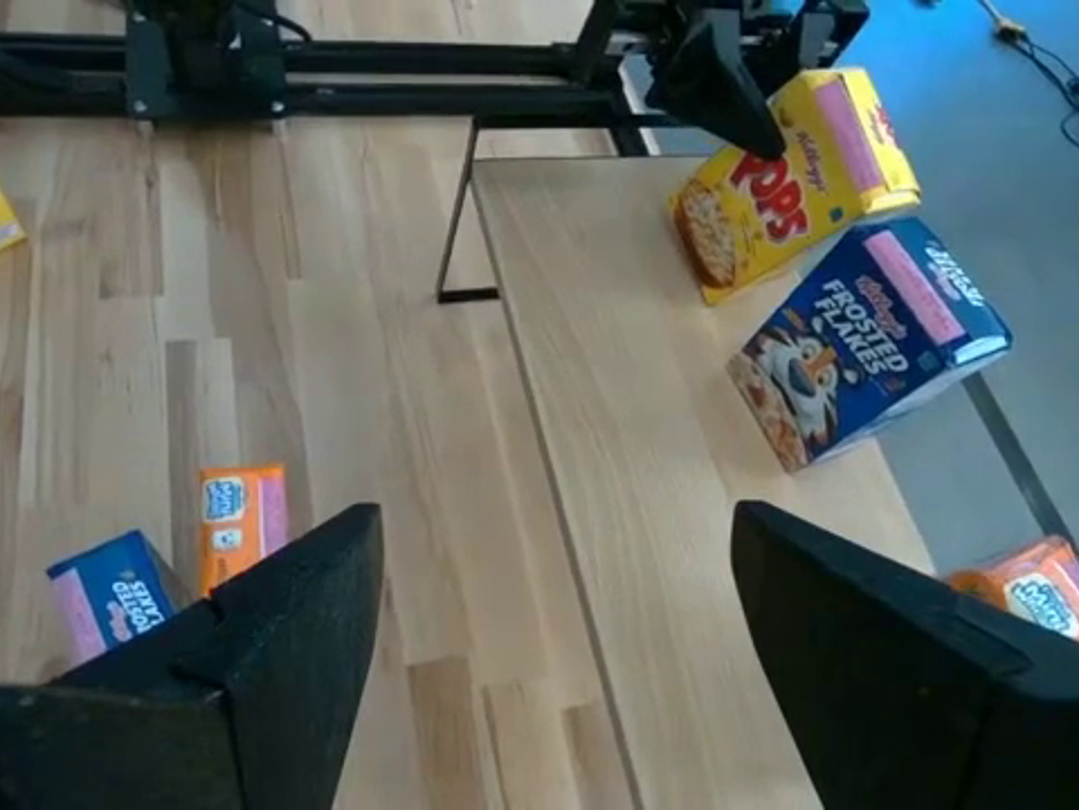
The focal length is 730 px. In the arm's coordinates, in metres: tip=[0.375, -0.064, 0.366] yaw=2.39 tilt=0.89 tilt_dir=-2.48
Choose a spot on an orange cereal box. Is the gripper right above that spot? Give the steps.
Orange cereal box: pixel (1035, 583)
Spot straight below the gripper: (396, 747)
Error right in the picture ≈ 0.198 m
Error up in the picture ≈ 0.032 m
Picture right, in the arm's axes = (cos(yaw), sin(yaw)) = (cos(2.39), sin(2.39)) = (-0.731, 0.683)
Picture up, in the arm's axes = (-sin(yaw), cos(yaw)) = (-0.683, -0.731)
Move = error right × picture right + error up × picture up = 0.198 × (-0.731, 0.683) + 0.032 × (-0.683, -0.731) = (-0.167, 0.112) m
Target = tip + move = (0.375, -0.064) + (-0.167, 0.112) = (0.208, 0.048) m
Length of the move = √((-0.167)² + 0.112²) = 0.201 m
Lined up (within 0.02 m)? 0.201 ≥ 0.02, so no
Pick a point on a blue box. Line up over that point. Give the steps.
Blue box: pixel (884, 327)
Spot straight below the gripper: (396, 747)
Error right in the picture ≈ 0.181 m
Error up in the picture ≈ 0.146 m
Picture right, in the arm's axes = (cos(yaw), sin(yaw)) = (cos(2.39), sin(2.39)) = (-0.731, 0.683)
Picture up, in the arm's axes = (-sin(yaw), cos(yaw)) = (-0.683, -0.731)
Move = error right × picture right + error up × picture up = 0.181 × (-0.731, 0.683) + 0.146 × (-0.683, -0.731) = (-0.232, 0.017) m
Target = tip + move = (0.375, -0.064) + (-0.232, 0.017) = (0.143, -0.047) m
Length of the move = √((-0.232)² + 0.017²) = 0.233 m
Already lined up (within 0.02 m)? 0.233 ≥ 0.02, so no
